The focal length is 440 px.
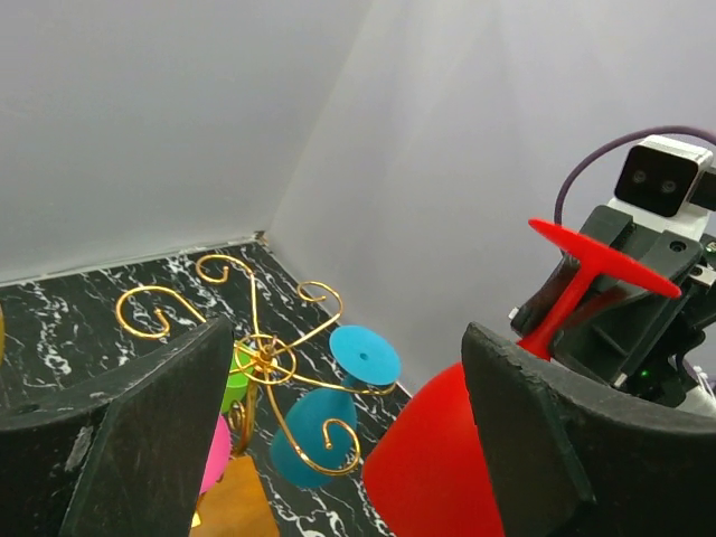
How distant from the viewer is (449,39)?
77.9 centimetres

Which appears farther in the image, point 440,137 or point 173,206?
point 173,206

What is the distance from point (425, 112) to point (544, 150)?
0.773 feet

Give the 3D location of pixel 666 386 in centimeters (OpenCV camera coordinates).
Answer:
(25.3, 9.2, 34.6)

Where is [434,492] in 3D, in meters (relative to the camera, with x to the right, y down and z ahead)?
(0.040, 0.106, 0.208)

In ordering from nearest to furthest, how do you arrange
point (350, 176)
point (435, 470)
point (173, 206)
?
point (435, 470) → point (173, 206) → point (350, 176)

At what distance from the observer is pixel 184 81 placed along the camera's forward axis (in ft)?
2.417

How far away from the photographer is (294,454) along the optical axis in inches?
17.57

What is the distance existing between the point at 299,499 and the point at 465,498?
51.7cm

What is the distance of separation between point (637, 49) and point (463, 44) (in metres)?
0.270

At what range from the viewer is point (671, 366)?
1.132 ft

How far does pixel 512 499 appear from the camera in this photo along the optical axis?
3.97 inches

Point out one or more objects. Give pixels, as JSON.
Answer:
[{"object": "wine glass rack", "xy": [269, 358]}]

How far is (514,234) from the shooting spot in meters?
0.778

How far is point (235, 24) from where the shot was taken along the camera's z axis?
0.730m

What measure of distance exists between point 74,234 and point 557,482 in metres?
0.872

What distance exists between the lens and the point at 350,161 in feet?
3.188

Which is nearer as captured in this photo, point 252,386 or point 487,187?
point 252,386
